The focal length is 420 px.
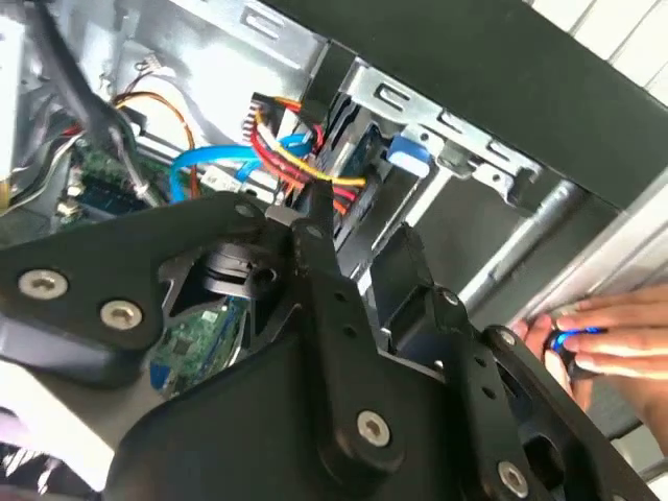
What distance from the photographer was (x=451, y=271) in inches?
9.11

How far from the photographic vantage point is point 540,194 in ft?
0.525

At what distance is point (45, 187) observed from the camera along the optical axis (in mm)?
311

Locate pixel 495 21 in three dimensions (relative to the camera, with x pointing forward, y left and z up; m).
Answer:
(0.122, -0.049, 0.068)

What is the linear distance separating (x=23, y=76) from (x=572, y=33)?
1.071 feet

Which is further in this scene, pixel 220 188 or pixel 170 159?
pixel 170 159

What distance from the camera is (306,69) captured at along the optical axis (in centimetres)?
13.3

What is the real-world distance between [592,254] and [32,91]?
17.71 inches

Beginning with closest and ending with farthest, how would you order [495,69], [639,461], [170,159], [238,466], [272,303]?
1. [238,466]
2. [272,303]
3. [495,69]
4. [170,159]
5. [639,461]

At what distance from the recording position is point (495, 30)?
124 millimetres

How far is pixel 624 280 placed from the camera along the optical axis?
411mm

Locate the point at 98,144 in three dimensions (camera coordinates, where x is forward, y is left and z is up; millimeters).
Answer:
(211, 120, 53)

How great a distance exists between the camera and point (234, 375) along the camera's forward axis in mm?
68

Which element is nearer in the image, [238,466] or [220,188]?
[238,466]

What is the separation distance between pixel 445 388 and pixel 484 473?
0.024 meters

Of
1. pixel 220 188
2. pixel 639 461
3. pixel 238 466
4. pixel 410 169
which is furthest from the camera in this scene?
pixel 639 461

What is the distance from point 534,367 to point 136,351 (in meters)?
0.094

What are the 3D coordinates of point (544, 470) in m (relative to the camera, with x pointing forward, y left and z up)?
(0.090, -0.047, -0.049)

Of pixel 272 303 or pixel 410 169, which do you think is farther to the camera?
pixel 410 169

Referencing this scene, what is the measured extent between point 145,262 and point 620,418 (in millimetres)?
2614

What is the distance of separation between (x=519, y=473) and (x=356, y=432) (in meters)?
0.030

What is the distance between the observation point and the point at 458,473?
2.72 inches

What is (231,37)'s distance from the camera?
0.276m
